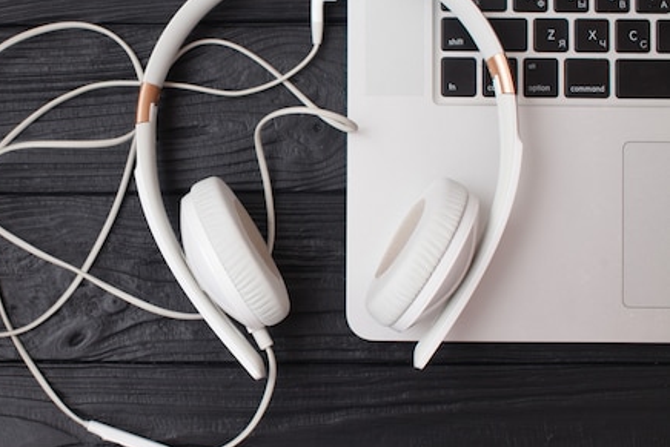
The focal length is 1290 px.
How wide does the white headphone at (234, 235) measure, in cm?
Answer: 18.1 centimetres
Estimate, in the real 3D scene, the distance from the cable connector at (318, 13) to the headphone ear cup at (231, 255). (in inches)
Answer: 5.4 inches
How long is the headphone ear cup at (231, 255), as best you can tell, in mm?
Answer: 70 millimetres
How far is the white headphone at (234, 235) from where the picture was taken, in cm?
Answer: 56.5 centimetres
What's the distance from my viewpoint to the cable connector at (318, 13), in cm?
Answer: 62.3 centimetres
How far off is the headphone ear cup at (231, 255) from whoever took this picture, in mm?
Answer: 563 millimetres
